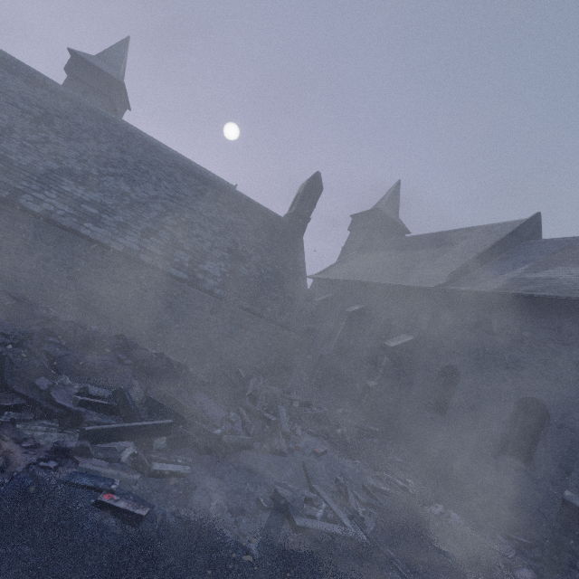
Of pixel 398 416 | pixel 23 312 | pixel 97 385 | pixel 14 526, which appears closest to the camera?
pixel 14 526

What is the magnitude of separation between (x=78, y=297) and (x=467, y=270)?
638 inches

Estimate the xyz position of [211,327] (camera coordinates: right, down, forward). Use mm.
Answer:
(-3248, 1558, 12016)

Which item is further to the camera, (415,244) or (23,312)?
(415,244)

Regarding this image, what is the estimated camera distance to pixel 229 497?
4.91 m

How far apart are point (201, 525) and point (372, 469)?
684cm

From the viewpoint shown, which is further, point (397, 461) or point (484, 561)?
point (397, 461)

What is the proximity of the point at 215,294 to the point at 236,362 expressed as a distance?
124 inches

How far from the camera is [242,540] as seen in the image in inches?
164

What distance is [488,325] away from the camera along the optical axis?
1091 centimetres

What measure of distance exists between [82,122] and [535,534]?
2291 centimetres

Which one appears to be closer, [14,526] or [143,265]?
[14,526]

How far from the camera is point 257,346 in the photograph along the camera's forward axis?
12.8 meters

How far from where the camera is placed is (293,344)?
510 inches

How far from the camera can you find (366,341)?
15.9 m

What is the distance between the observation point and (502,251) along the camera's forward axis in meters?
14.4

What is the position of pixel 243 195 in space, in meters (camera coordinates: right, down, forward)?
(-2.90, -5.95, 18.41)

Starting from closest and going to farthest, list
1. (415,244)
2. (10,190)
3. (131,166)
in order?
(10,190), (131,166), (415,244)

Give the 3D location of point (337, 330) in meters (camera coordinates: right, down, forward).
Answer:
(2.80, 2.38, 16.77)

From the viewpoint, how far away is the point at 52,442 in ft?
13.8

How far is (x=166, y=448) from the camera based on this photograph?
5.09 metres

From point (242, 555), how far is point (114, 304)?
9.49 meters

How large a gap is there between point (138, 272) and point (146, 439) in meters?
7.37
